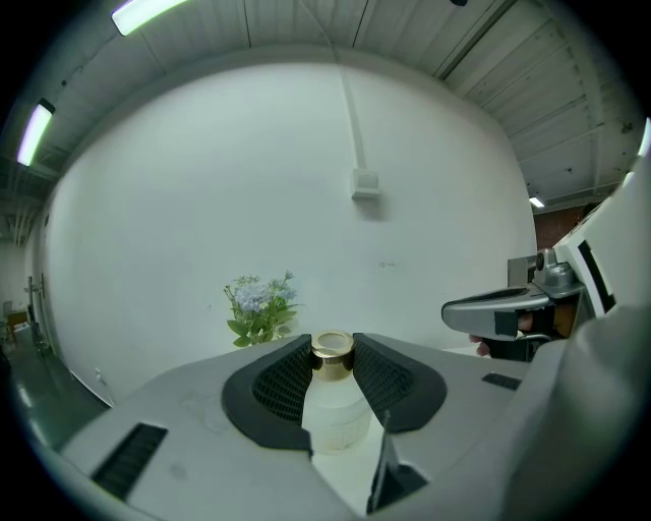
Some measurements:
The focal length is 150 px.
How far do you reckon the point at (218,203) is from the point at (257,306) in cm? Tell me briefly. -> 37.4 cm
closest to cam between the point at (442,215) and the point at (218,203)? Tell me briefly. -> The point at (218,203), I think.
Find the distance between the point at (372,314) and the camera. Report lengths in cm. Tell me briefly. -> Somewhere near 46.4 cm.
